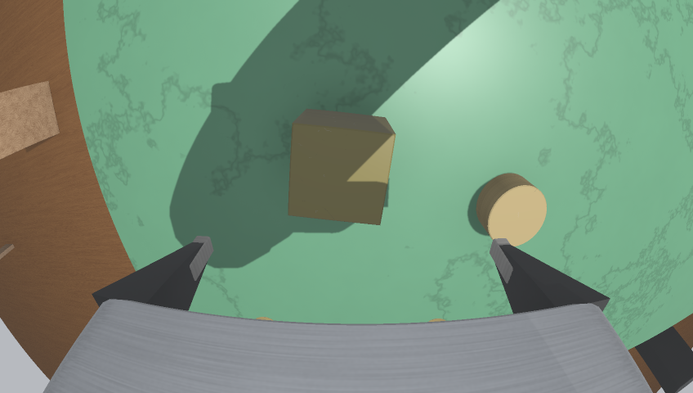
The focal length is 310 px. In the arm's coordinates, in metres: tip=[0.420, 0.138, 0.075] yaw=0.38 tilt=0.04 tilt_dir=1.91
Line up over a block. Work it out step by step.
Block: pixel (339, 166)
Spot straight below the gripper: (351, 181)
Error right in the picture ≈ -0.007 m
Error up in the picture ≈ 0.008 m
Picture right, in the arm's axes = (cos(yaw), sin(yaw)) = (cos(0.38), sin(0.38)) = (0.929, 0.371)
Picture up, in the arm's axes = (-sin(yaw), cos(yaw)) = (-0.371, 0.929)
Move = error right × picture right + error up × picture up = -0.007 × (0.929, 0.371) + 0.008 × (-0.371, 0.929) = (-0.009, 0.005) m
Target = tip + move = (0.420, 0.138) + (-0.009, 0.005) = (0.411, 0.143) m
Distance to move = √((-0.009)² + 0.005²) = 0.010 m
Lined up already (within 0.02 m)? 0.010 < 0.02, so yes
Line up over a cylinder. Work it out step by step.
Cylinder: pixel (511, 209)
Spot straight below the gripper: (351, 181)
Error right in the picture ≈ 0.115 m
Error up in the picture ≈ -0.031 m
Picture right, in the arm's axes = (cos(yaw), sin(yaw)) = (cos(0.38), sin(0.38)) = (0.929, 0.371)
Picture up, in the arm's axes = (-sin(yaw), cos(yaw)) = (-0.371, 0.929)
Move = error right × picture right + error up × picture up = 0.115 × (0.929, 0.371) + (-0.031) × (-0.371, 0.929) = (0.118, 0.014) m
Target = tip + move = (0.420, 0.138) + (0.118, 0.014) = (0.538, 0.152) m
Distance to move = √(0.118² + 0.014²) = 0.119 m
Lined up already (within 0.02 m)? 0.119 ≥ 0.02, so no
